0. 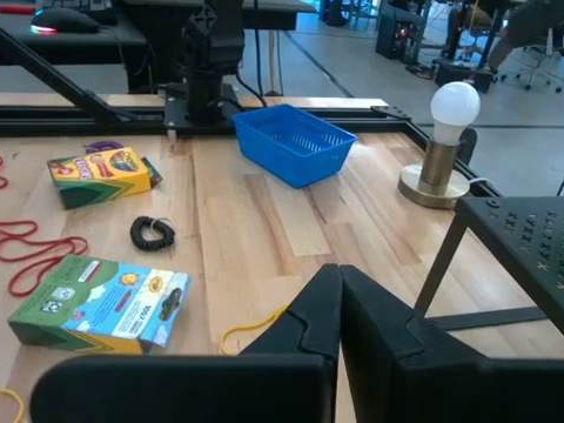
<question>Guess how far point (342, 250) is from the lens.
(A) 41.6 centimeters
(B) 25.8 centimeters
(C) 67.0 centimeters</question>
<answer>A</answer>
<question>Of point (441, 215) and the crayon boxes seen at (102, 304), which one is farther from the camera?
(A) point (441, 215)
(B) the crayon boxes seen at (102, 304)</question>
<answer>A</answer>
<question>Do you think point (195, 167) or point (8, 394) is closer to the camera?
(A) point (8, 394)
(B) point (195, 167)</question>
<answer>A</answer>
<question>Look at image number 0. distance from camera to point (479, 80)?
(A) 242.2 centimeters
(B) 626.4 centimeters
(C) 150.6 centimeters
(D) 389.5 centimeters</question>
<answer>D</answer>
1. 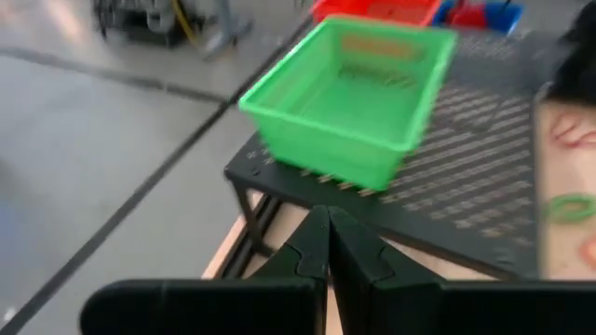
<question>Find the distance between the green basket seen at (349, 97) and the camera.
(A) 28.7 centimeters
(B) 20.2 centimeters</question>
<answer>A</answer>
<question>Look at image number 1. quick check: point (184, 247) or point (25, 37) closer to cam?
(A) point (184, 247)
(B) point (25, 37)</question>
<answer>A</answer>
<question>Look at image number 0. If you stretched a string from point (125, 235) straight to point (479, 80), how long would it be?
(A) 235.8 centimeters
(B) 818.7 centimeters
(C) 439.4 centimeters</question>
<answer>C</answer>
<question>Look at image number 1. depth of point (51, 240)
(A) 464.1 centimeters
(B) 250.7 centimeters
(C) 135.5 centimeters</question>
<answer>C</answer>
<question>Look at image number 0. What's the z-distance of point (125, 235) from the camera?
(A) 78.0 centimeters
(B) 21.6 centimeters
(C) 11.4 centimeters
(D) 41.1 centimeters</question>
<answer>D</answer>
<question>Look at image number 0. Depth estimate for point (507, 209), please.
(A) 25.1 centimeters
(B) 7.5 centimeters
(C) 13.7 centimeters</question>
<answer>A</answer>
